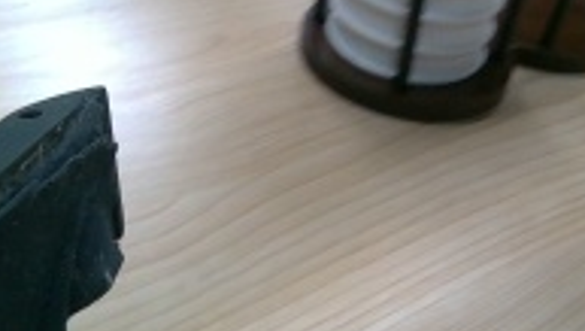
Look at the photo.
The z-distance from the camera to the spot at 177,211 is 23.6cm.
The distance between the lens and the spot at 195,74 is 29.9cm.
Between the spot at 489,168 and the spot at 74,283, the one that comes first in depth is the spot at 74,283.
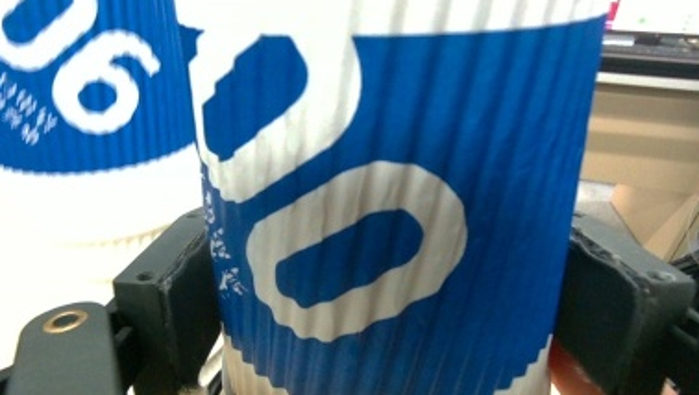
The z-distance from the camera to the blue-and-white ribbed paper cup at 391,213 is 4.9cm.
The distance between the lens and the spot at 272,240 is 5.3cm.
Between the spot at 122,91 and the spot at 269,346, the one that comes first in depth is the spot at 269,346.
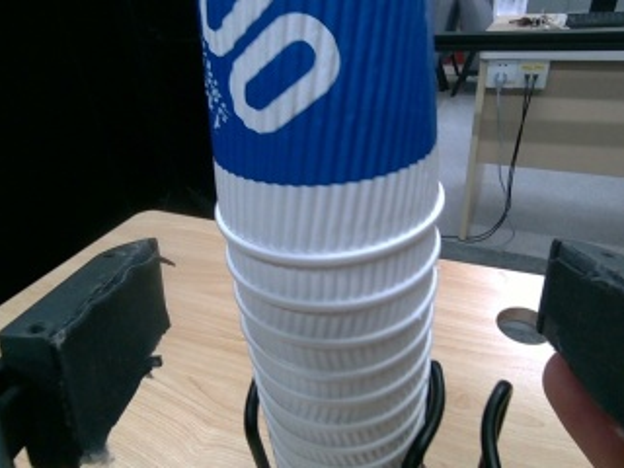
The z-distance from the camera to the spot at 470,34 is 95.8cm.
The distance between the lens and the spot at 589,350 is 7.5cm.
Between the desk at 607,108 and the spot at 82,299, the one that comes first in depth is the spot at 82,299.
